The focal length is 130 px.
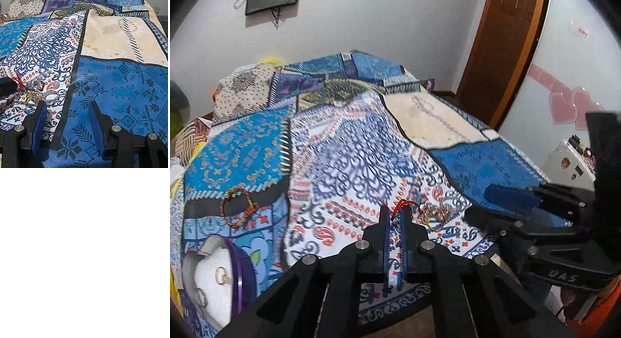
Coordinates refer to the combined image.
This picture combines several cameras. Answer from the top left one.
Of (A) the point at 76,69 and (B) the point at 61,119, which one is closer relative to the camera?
(B) the point at 61,119

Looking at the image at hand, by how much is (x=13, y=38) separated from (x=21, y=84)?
209 millimetres

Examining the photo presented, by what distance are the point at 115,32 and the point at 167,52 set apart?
12.3 cm

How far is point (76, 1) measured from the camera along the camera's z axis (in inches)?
22.25

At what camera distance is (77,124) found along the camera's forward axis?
4.42 inches

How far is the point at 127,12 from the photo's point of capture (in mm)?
457

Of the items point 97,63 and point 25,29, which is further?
point 25,29

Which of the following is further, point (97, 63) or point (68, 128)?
point (97, 63)

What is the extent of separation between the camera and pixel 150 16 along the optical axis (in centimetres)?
44.5

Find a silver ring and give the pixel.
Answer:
(51, 95)

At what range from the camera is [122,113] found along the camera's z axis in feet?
0.42

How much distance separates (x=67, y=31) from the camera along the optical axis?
21.7cm

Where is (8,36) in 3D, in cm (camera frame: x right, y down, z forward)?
(-21.7, -13.6, 29.8)

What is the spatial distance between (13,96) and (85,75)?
0.10 m

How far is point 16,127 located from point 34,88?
0.08 metres

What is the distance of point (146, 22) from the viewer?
287 mm

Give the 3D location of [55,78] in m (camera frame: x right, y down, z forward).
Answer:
(-0.036, -0.008, 0.161)

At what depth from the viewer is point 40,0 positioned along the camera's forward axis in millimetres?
523
